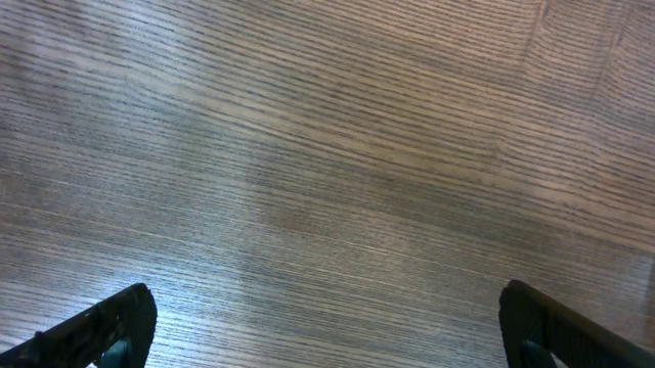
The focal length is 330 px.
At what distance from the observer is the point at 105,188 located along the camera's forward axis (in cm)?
14.5

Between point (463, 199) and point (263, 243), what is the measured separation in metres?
0.093

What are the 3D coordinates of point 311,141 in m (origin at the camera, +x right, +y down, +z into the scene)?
(-0.007, -0.019, 0.147)

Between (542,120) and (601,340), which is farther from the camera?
(542,120)

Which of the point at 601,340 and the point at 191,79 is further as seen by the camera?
the point at 191,79

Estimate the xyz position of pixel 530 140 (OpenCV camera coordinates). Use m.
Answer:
(0.092, -0.020, 0.150)

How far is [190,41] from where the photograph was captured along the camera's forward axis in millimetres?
141

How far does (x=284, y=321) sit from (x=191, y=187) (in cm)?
7.4

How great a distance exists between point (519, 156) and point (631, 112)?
0.056 metres

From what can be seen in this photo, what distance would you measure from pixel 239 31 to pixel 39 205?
4.61 inches

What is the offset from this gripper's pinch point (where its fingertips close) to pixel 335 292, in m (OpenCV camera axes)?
(0.004, 0.016, 0.059)

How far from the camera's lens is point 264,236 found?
150 millimetres

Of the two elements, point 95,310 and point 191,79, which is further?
point 191,79

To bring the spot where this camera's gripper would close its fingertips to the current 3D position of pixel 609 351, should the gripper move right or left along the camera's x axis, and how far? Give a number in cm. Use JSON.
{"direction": "right", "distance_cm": 5.1}

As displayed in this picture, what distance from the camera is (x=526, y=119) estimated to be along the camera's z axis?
0.490 ft

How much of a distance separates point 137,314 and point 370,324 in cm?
10.4

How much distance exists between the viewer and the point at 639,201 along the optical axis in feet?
0.506

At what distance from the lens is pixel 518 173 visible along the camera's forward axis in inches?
5.96

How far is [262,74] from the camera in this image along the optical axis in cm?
14.3

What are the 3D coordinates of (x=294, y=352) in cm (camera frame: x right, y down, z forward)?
(-1.6, 7.9, 15.6)

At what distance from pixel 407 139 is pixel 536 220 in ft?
0.236

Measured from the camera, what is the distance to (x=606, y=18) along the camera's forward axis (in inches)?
5.75

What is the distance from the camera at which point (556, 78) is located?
0.148 m

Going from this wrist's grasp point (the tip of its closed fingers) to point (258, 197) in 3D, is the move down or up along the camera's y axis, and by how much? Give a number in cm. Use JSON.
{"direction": "up", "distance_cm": 2.8}

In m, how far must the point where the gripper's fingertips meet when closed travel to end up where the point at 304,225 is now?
0.058
